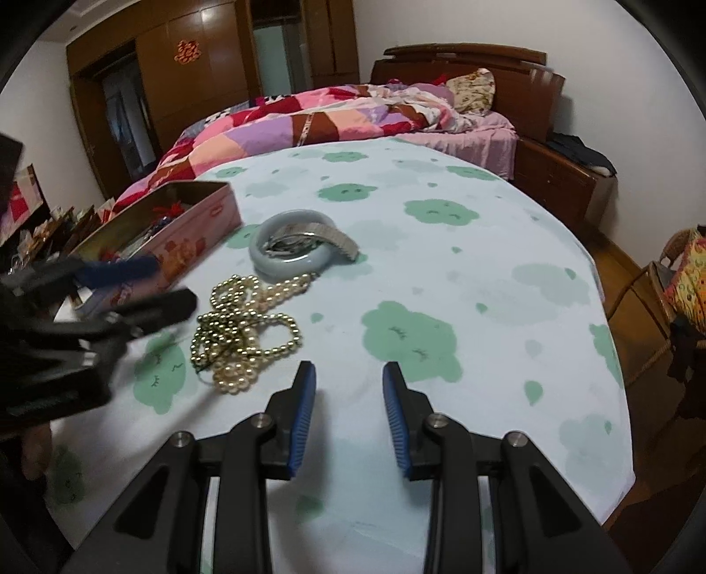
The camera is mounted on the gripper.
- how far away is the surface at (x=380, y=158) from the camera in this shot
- It's roughly 13.5 in from the lens.
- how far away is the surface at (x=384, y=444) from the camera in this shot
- It's roughly 4.3 in from the lens.
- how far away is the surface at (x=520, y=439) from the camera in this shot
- It's roughly 2.4 in from the lens.
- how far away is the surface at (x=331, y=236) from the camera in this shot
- It's roughly 7.8 in from the lens.
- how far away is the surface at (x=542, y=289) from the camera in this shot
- It's roughly 6.1 in from the lens.
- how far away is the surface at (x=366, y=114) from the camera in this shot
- It's roughly 38.4 in from the lens.
